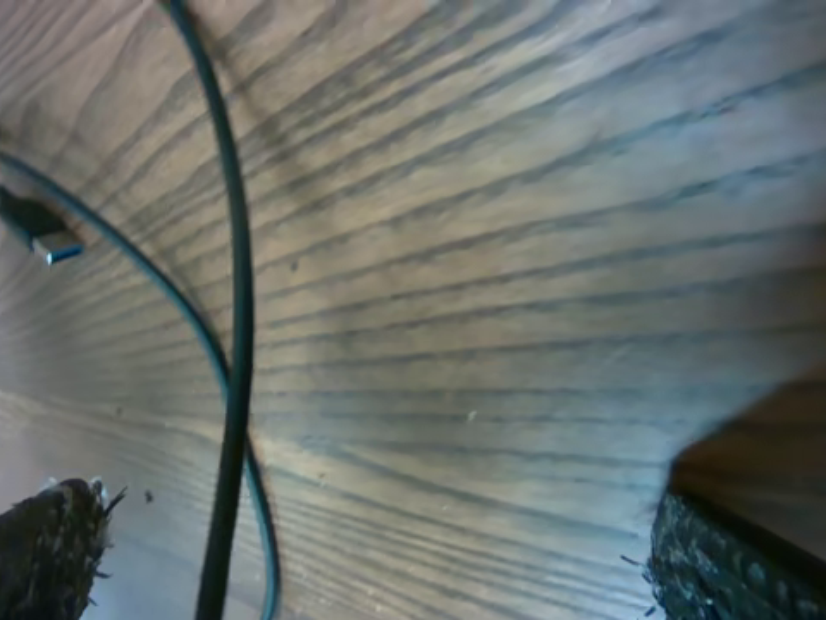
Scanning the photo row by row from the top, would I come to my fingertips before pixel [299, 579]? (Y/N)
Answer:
Y
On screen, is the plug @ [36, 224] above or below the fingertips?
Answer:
above
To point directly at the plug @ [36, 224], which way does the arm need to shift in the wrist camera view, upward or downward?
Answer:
up
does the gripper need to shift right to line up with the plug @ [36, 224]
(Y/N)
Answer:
N
